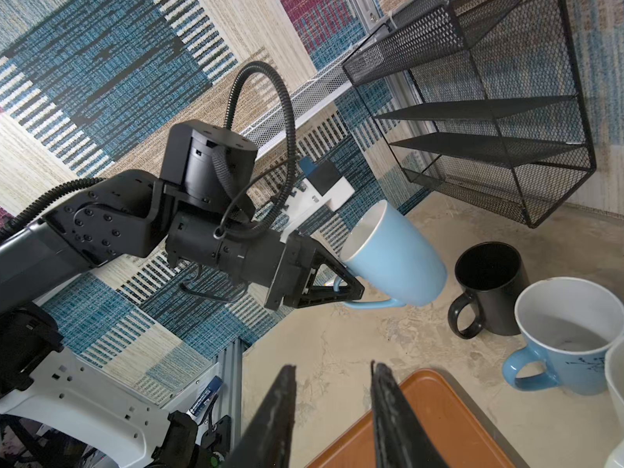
Seen from the gripper's frame, the fingertips reach the brown plastic tray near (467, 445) by moving 6 inches right, 10 inches down and 4 inches forward.
The distance separating the mug near (570, 316) from the fingertips is 13 inches.
